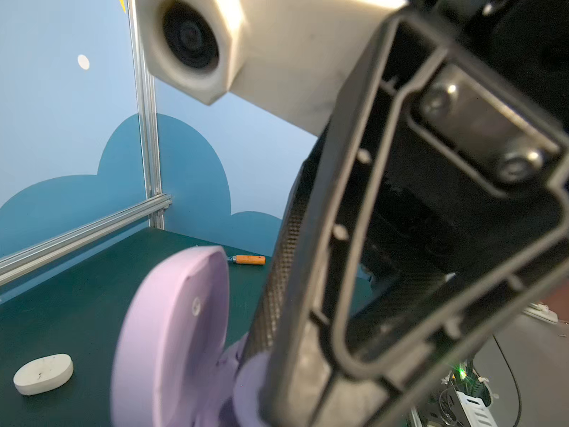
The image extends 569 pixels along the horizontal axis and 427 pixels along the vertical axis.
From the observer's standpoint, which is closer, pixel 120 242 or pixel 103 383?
pixel 103 383

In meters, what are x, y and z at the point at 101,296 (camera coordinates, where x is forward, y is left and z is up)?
(0.452, 0.372, -0.158)

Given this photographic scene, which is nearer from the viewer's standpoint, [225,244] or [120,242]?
[120,242]

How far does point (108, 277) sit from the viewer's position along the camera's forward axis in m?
0.507

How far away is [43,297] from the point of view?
0.427 metres

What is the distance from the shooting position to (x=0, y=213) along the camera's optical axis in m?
0.393

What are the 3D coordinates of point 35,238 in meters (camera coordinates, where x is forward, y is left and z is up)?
(0.446, 0.494, -0.045)

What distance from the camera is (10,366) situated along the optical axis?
306 mm

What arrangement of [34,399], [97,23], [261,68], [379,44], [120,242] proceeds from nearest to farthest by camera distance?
[379,44]
[261,68]
[34,399]
[97,23]
[120,242]

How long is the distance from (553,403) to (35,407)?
81.5cm

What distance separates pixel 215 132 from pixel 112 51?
272 mm

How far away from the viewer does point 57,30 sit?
0.458 metres

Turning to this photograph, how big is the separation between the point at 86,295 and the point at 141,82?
20.11 inches

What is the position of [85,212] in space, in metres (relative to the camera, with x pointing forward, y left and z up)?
(0.543, 0.471, 0.002)

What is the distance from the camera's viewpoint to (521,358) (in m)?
0.501

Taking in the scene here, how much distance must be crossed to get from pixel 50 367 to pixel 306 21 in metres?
0.463

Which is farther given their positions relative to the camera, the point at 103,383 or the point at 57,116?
the point at 57,116

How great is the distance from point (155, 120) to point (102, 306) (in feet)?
1.591

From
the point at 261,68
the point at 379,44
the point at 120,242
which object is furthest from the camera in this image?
the point at 120,242

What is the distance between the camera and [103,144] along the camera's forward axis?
1.879 feet

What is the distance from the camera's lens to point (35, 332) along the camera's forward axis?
0.359m

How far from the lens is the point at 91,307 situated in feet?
1.397

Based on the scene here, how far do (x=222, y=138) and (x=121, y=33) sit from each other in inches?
12.04
